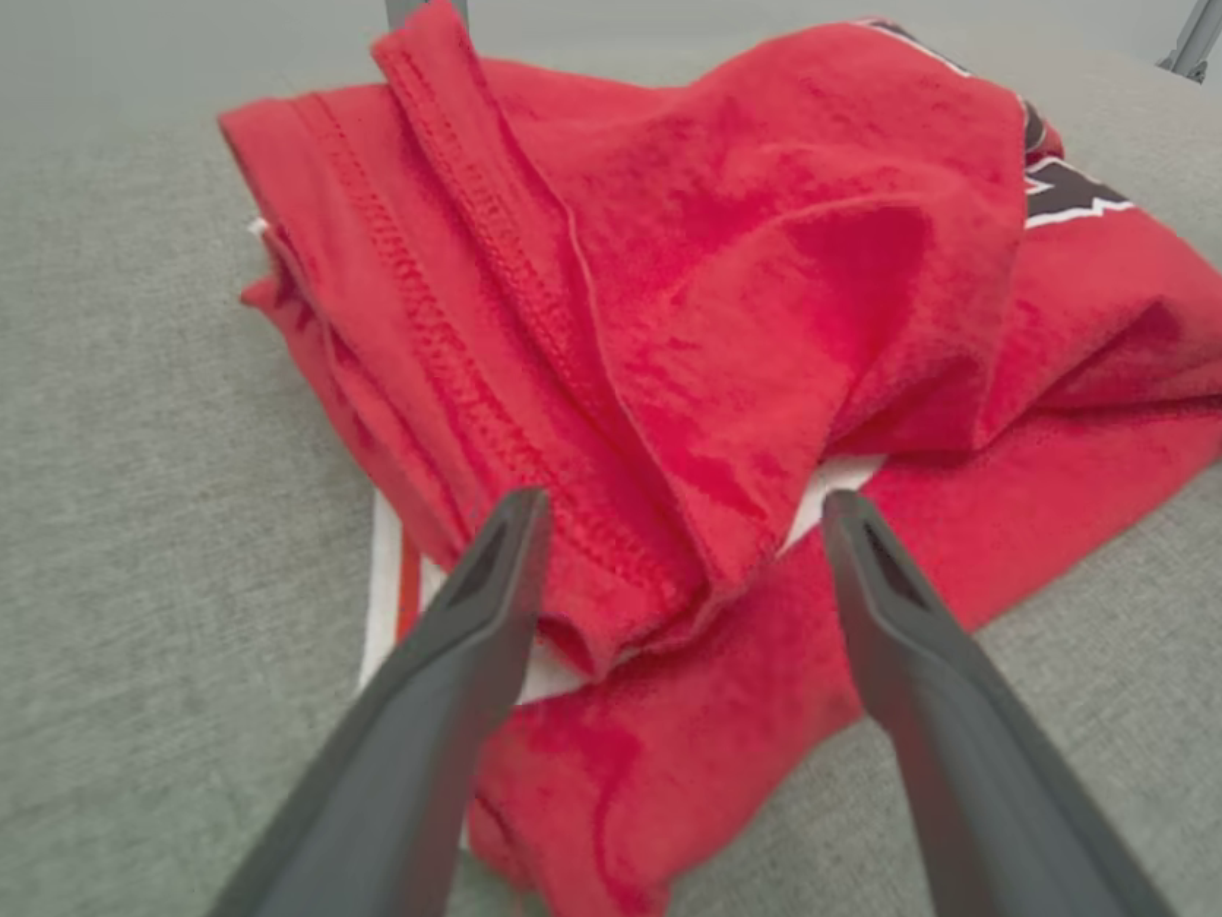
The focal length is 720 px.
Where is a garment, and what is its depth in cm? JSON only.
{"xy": [740, 278], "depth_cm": 13.9}
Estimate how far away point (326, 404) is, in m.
0.130
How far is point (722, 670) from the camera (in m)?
0.119
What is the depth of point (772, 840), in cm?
11.3
